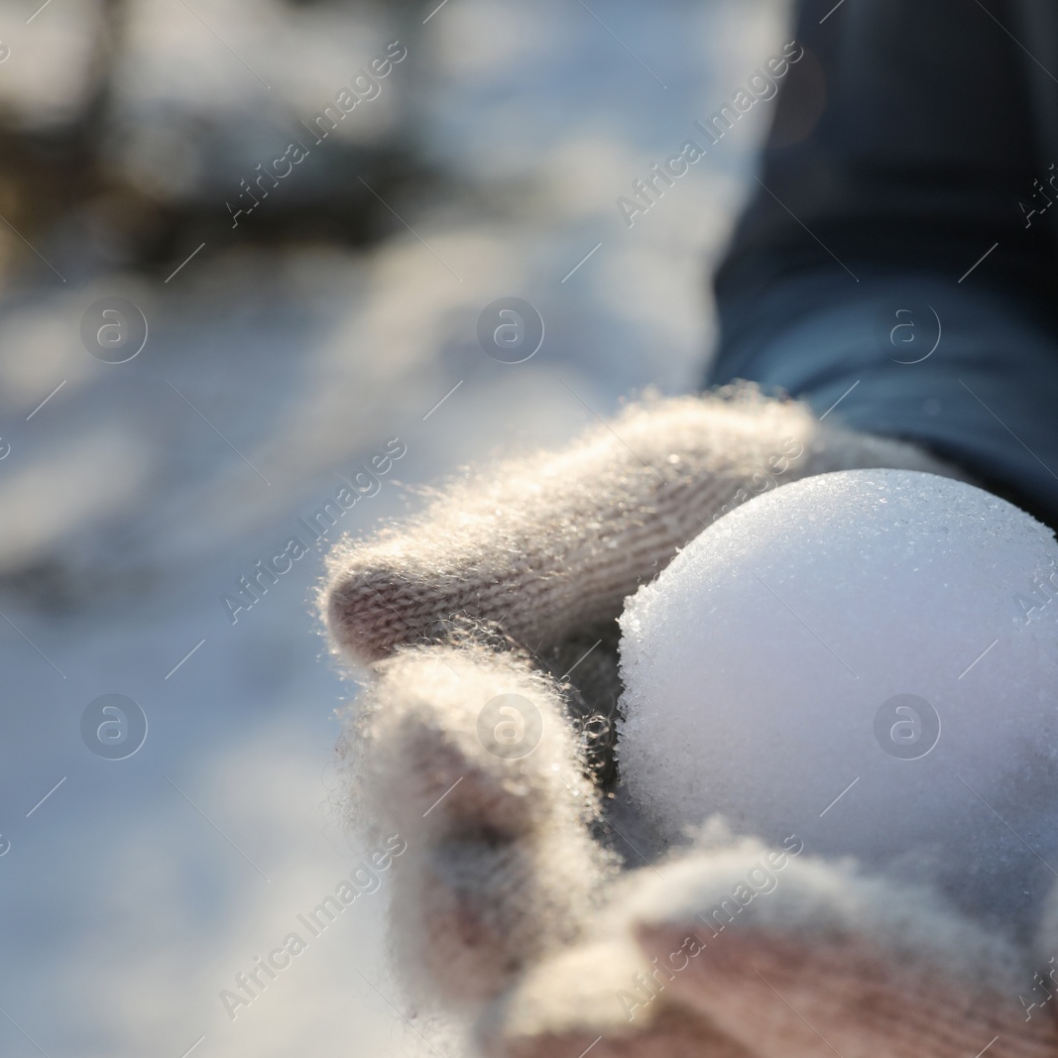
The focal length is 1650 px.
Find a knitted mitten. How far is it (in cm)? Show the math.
Location: (505, 646)
Endpoints: (396, 946), (681, 399)
Span in the image = √((681 − 396)² + (946 − 399)²) = 617 px
Real span ≈ 9.9 cm
Distance = focal length × real span / span in the image = 1650 × 9.9 / 617 = 26.5 cm
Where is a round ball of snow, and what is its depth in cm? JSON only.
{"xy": [880, 684], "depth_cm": 25.9}
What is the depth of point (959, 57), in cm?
38.5
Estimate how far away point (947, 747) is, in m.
0.258
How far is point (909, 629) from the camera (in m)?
0.262
